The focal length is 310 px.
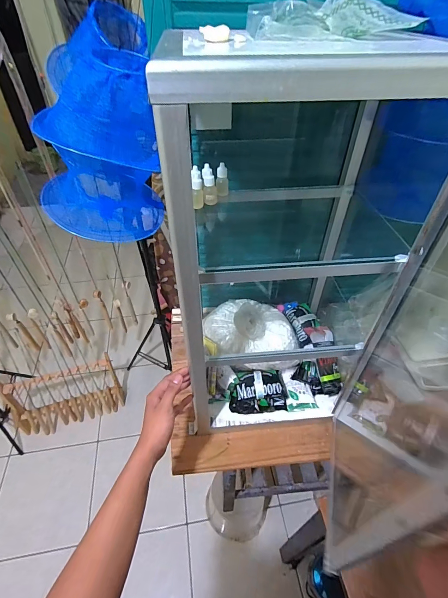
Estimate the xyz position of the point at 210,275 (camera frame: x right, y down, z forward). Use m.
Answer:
(-0.019, -0.033, 0.439)

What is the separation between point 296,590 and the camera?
112.7cm

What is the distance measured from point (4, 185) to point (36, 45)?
346 millimetres

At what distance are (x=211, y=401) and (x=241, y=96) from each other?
608 mm

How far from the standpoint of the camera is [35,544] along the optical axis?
1.225 meters

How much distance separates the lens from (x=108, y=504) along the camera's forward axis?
431 millimetres

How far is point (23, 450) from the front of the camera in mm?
1467

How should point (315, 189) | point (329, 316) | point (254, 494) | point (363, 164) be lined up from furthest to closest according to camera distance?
point (254, 494) > point (329, 316) > point (315, 189) > point (363, 164)

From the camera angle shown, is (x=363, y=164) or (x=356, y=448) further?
(x=356, y=448)

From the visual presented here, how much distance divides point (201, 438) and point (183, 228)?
54.0 cm

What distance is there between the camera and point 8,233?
931 millimetres

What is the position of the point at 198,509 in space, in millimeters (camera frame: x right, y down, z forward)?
(-104, 865, 1286)

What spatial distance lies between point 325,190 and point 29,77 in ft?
2.362

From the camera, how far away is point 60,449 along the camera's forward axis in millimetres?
1461

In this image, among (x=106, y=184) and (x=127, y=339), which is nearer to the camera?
(x=106, y=184)

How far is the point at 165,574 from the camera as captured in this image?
3.903 feet

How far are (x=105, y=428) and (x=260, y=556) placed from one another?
0.877 metres

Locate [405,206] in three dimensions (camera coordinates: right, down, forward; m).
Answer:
(0.370, -0.188, 0.636)

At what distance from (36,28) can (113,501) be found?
92.2 cm

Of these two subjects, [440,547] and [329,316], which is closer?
[440,547]

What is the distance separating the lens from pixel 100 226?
0.594 m

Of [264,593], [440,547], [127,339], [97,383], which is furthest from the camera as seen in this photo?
[127,339]

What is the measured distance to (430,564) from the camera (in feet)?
0.965
